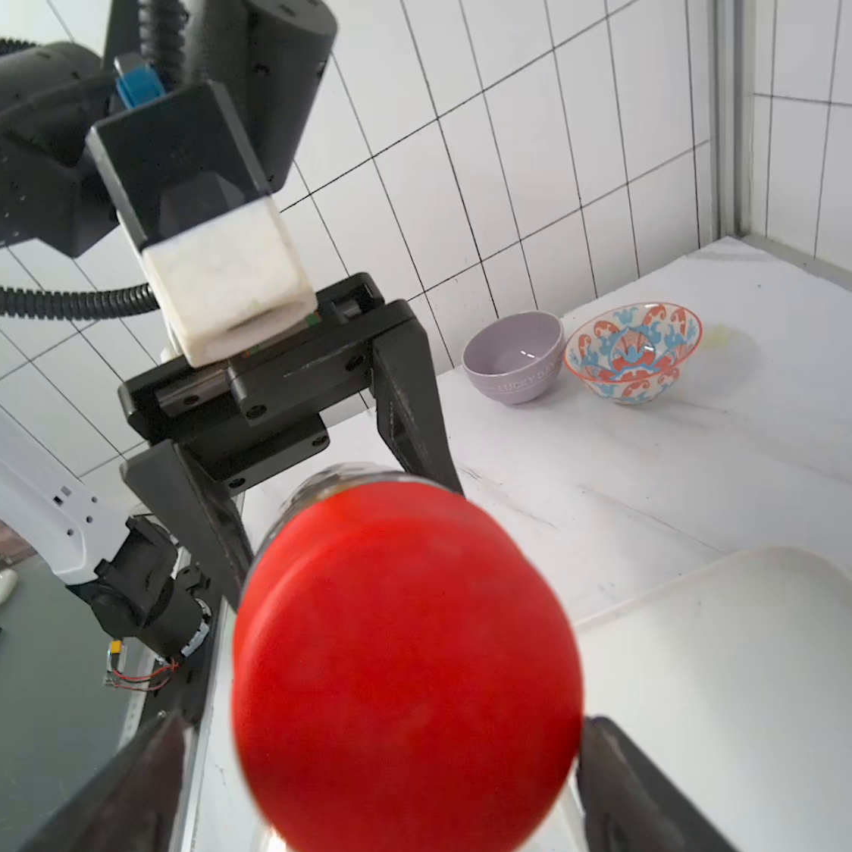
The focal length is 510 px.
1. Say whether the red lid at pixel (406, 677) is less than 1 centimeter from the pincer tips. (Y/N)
N
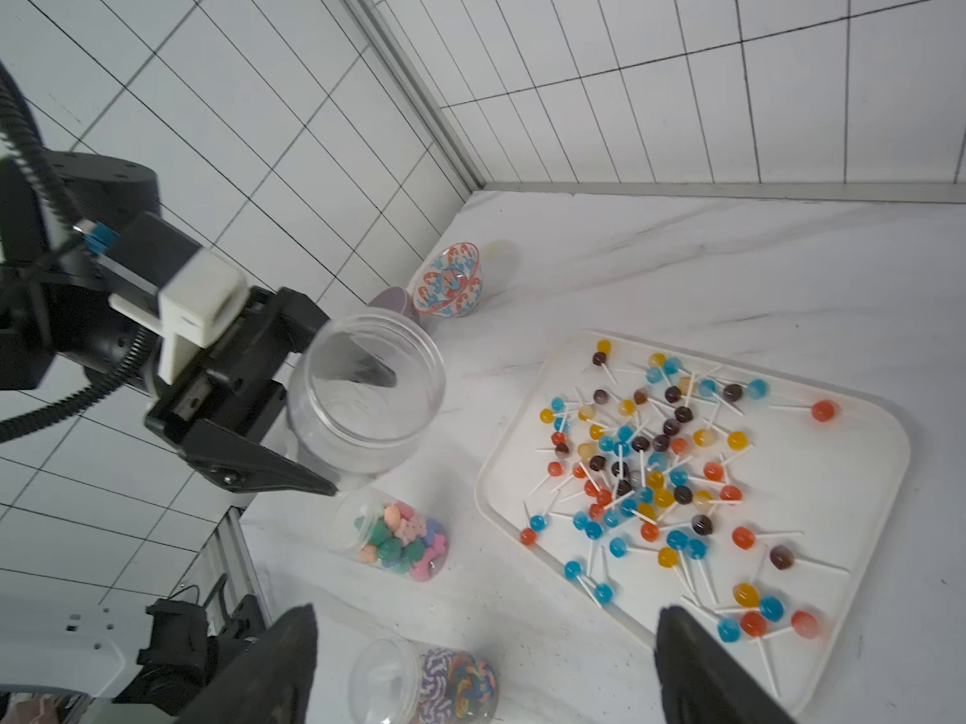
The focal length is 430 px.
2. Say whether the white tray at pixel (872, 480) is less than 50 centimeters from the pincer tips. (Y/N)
Y
